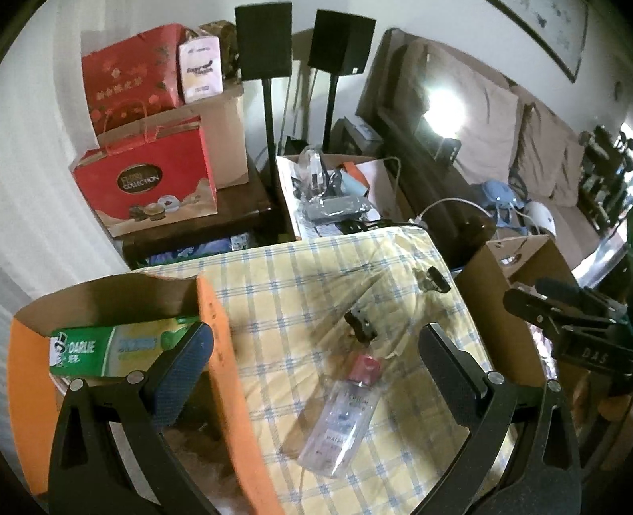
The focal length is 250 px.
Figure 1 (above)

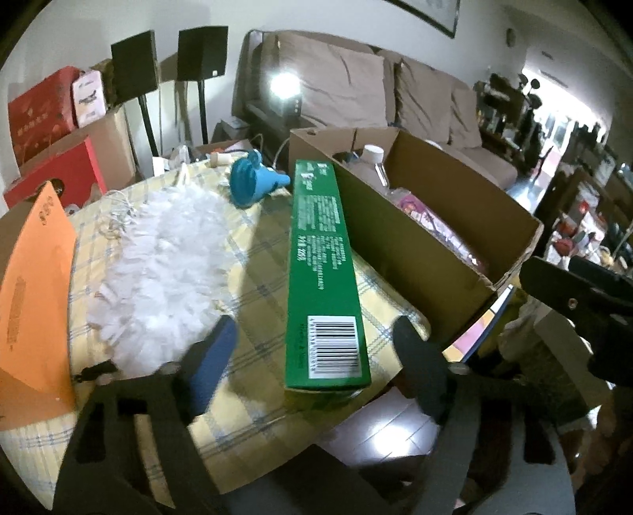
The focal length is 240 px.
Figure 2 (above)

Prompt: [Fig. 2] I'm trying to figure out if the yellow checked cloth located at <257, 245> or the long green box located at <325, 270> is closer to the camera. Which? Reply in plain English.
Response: The long green box, I think.

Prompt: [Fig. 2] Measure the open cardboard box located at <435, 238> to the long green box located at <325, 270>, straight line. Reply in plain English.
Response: I'd say 8.5 cm.

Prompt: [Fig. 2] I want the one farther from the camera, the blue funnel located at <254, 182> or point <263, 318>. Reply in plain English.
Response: The blue funnel located at <254, 182> sits farther back.

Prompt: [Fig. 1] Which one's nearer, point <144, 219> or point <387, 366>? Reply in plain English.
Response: point <387, 366>

